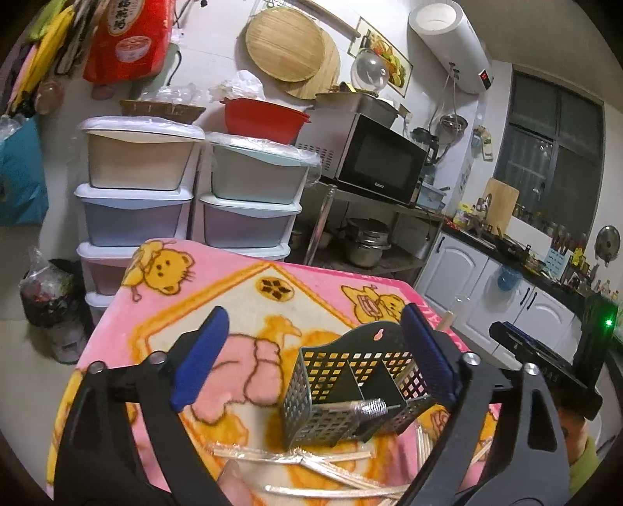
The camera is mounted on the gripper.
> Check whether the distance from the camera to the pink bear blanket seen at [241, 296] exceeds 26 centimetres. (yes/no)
Yes
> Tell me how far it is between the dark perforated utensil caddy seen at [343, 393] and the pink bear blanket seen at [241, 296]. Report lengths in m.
About 0.300 metres
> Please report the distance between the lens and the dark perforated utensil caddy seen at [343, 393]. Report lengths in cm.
About 23.9 centimetres
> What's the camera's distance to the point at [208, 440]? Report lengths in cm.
About 19.0 centimetres
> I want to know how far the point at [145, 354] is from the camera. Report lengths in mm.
About 258 millimetres
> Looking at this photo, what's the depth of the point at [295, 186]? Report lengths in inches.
About 29.4 inches
